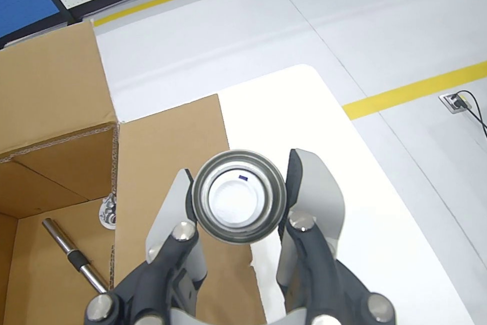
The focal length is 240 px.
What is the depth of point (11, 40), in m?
1.875
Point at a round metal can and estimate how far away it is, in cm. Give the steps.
Position in the image: (239, 196)
Opposite edges: (239, 150), (239, 244)
Span in pixels = 244 − 150 = 94 px
Real span ≈ 3.9 cm
Distance from the camera = focal length × real span ÷ span in pixels = 240 × 3.9 ÷ 94 = 10.0 cm
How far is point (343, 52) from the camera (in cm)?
138.3
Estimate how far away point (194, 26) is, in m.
1.660
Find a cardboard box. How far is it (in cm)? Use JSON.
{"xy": [30, 135], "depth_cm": 27.3}
